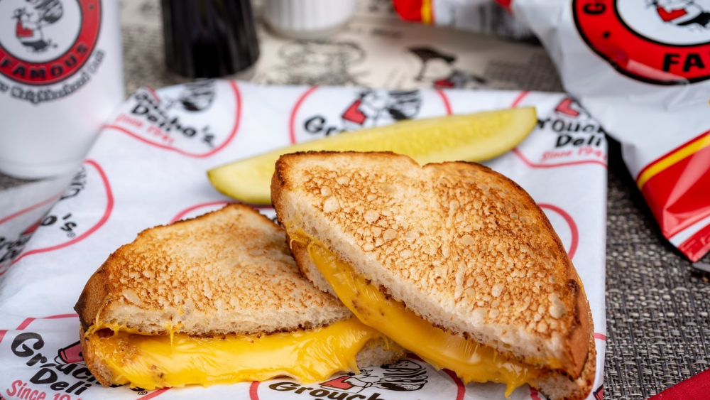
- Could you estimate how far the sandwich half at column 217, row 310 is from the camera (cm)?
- 34.1 centimeters
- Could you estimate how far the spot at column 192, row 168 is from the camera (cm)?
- 44.4 centimeters
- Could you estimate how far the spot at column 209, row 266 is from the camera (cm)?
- 36.0 centimeters
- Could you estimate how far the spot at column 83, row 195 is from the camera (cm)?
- 41.0 centimeters
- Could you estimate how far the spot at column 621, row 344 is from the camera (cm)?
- 36.4 centimeters
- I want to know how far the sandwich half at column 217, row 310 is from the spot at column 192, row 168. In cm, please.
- 11.8 centimeters
